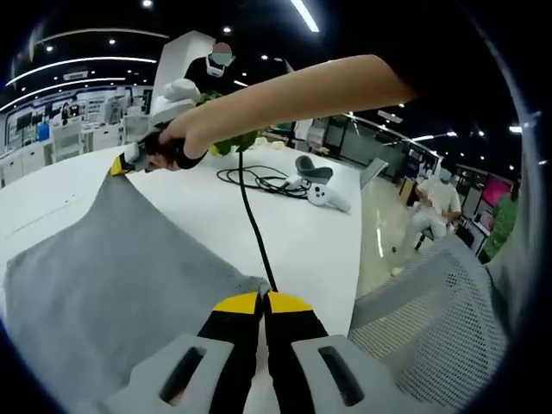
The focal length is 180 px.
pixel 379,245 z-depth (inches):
80.5
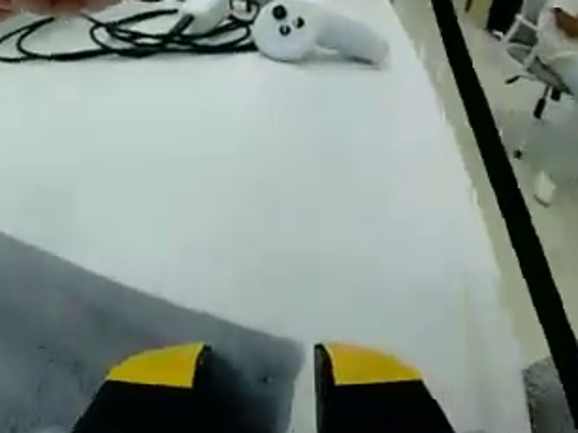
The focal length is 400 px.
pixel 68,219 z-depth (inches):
6.9
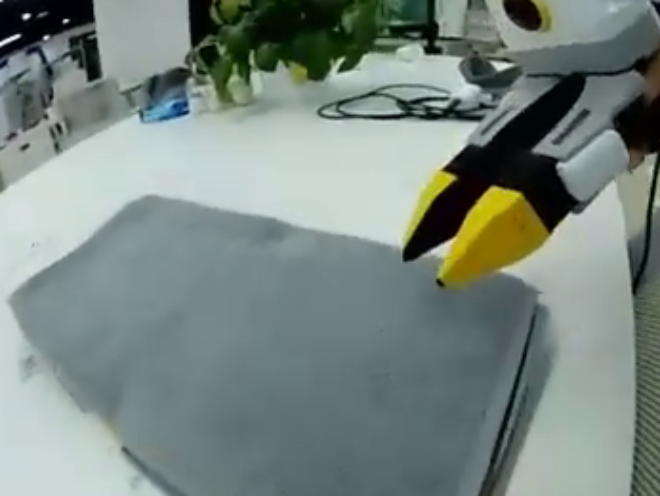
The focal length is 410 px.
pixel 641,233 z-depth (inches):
10.6
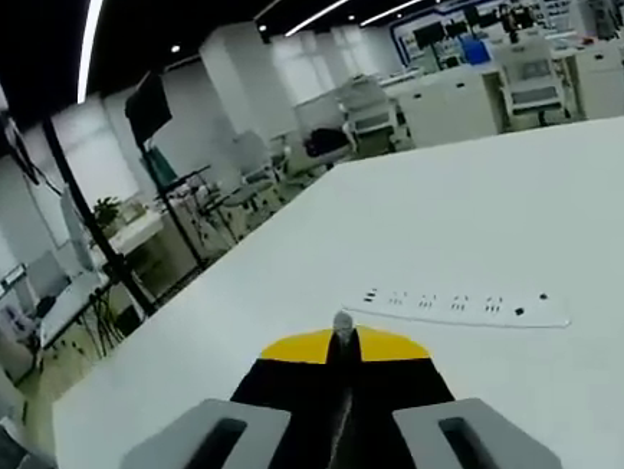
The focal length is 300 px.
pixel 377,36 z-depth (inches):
196.1
